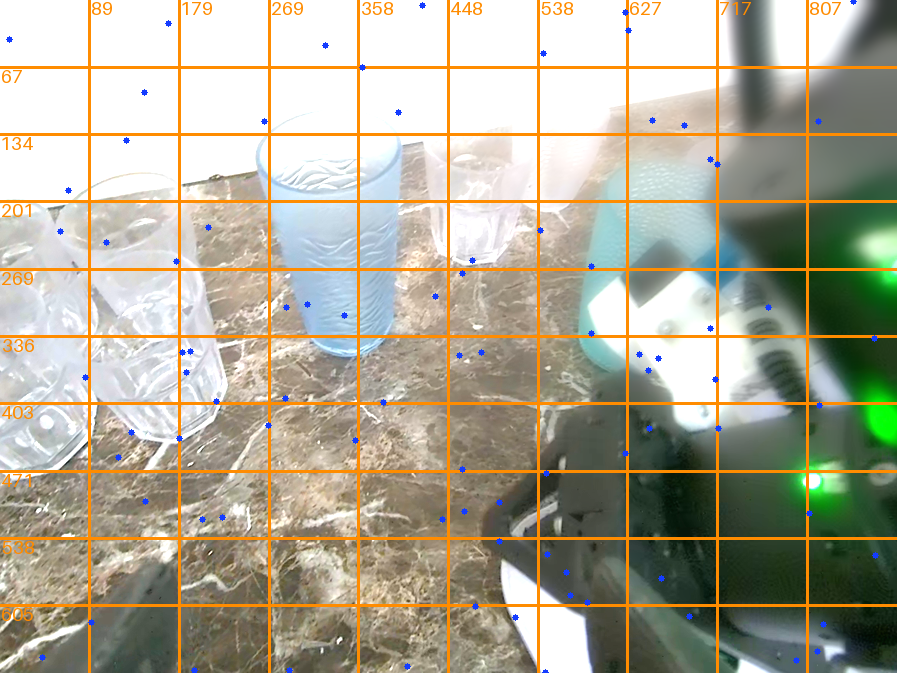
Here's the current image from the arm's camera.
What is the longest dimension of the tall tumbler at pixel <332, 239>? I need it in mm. about 153 millimetres
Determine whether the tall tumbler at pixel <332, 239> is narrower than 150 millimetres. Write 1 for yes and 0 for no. 1
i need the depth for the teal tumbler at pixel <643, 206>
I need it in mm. about 292 millimetres
